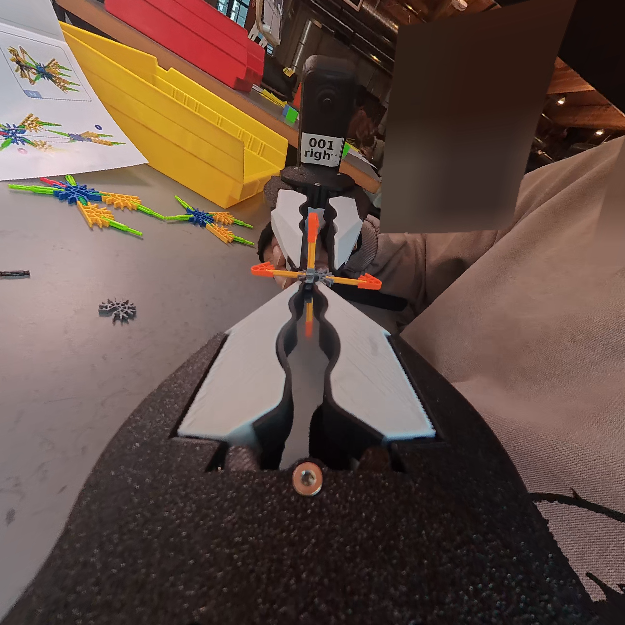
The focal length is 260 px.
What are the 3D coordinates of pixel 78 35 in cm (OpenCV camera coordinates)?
(-32.1, -38.0, 35.9)

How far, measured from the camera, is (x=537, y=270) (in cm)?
22.8

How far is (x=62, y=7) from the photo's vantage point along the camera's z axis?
533 mm

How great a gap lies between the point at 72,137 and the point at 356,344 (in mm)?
412

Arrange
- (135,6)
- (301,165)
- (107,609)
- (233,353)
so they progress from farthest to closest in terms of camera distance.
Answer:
(135,6) > (301,165) > (233,353) > (107,609)

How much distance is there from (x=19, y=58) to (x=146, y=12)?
1.396ft

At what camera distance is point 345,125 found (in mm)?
234

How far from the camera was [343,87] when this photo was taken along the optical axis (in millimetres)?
208

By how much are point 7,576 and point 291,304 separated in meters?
0.152

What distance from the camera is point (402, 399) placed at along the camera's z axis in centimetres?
7.3

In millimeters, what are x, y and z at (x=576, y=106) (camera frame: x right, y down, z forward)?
(4513, -3513, 4474)

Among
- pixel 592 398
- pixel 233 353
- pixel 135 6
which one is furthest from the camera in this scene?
pixel 135 6

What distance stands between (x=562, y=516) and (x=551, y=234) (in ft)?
0.735

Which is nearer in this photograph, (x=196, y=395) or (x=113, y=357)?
(x=196, y=395)

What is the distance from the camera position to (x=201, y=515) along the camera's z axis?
4.7cm

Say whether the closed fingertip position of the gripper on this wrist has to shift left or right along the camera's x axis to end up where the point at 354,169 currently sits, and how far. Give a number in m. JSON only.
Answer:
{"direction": "right", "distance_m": 0.099}

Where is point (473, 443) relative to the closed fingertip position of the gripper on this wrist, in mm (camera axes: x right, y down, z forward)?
(38, 46, -90)

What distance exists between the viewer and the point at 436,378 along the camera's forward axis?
7.9cm

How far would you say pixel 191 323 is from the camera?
0.226 meters

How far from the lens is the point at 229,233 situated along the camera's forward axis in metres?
0.349

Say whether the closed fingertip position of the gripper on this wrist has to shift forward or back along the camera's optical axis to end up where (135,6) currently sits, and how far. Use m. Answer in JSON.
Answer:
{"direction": "forward", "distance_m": 0.365}

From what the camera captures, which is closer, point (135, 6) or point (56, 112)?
point (56, 112)

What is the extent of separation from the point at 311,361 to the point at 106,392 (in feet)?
0.524

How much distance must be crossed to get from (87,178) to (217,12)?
493mm

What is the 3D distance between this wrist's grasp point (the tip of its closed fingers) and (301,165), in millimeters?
179

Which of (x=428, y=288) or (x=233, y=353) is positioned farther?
(x=428, y=288)

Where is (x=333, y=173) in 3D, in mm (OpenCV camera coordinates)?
(21, -139, 262)
